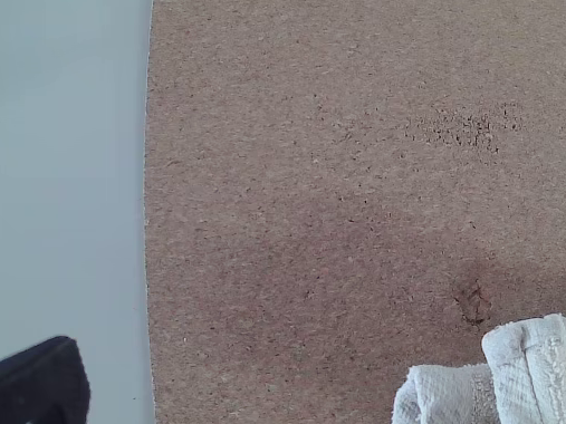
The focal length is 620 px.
From the viewpoint of this shot, is the spot at 241,11 under 20 inches away?
1. No 2. Yes
=> 2
From the viewpoint of this shot, is the spot at 337,263 under 7 inches away?
1. No 2. Yes
=> 1
From the viewpoint of this shot, is the spot at 374,69 under 6 inches away?
1. No 2. Yes
=> 1
From the viewpoint of this shot, is the spot at 408,20 under 20 inches away?
1. Yes 2. No
=> 1
From the viewpoint of this shot, is the spot at 357,309 under 21 inches away?
1. Yes 2. No
=> 1
From the viewpoint of this shot, is the spot at 57,360 under 5 inches away?
1. No 2. Yes
=> 2
From this vantage point, how far off is the spot at 19,324?
1. 8.6 inches 2. 18.0 inches
=> 1
I want to know how far the spot at 374,69 is from the spot at 357,309.
1. 3.8 inches 2. 9.8 inches 3. 6.1 inches
=> 1
